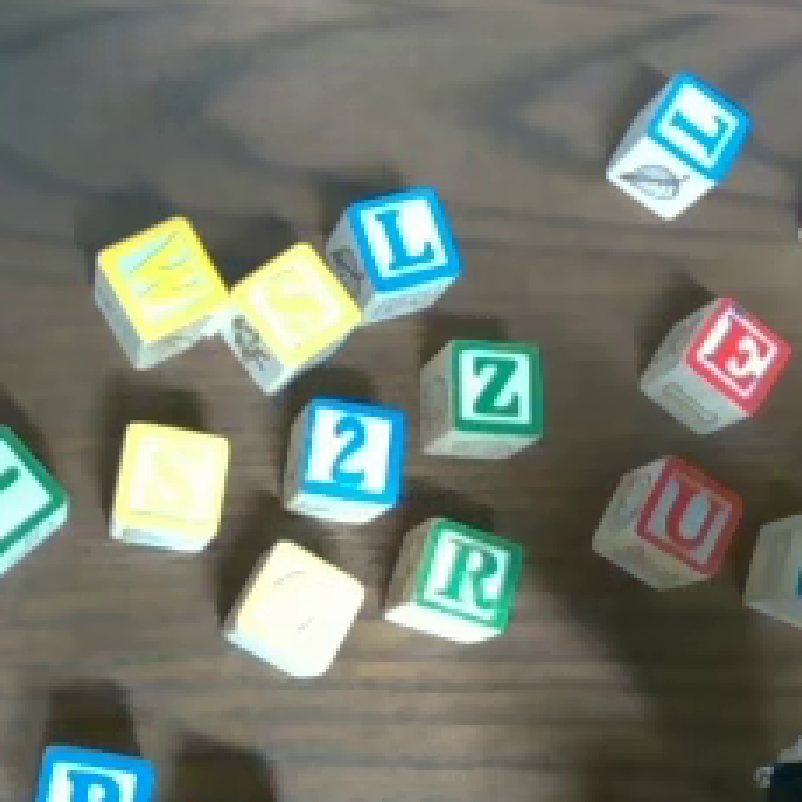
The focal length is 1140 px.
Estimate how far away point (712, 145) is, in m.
0.38
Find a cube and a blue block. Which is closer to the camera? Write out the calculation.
Cube: at (716, 362), depth ~ 36.9 cm
Blue block: at (96, 782), depth ~ 31.1 cm
Compare the depths: 31.1 < 36.9
Closer to the camera: blue block
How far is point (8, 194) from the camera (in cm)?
36.3
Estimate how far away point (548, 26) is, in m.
0.41
